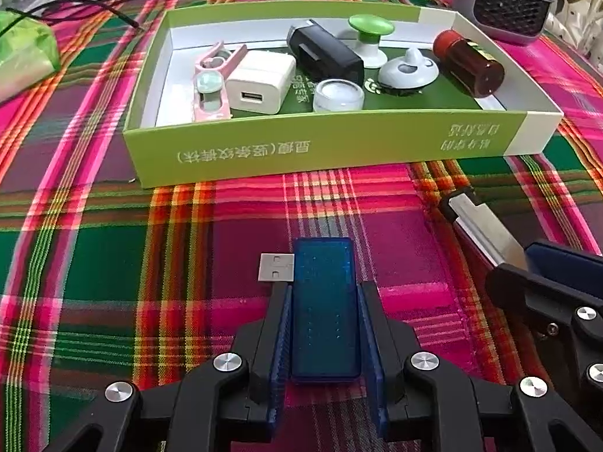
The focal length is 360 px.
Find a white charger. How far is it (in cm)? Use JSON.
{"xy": [258, 84], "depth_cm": 18.2}
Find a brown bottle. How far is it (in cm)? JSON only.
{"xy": [459, 55], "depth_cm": 22.8}
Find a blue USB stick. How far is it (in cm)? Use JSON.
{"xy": [326, 344], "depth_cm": 10.6}
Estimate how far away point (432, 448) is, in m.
0.054
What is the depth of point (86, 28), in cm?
28.0
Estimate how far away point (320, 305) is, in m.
0.114
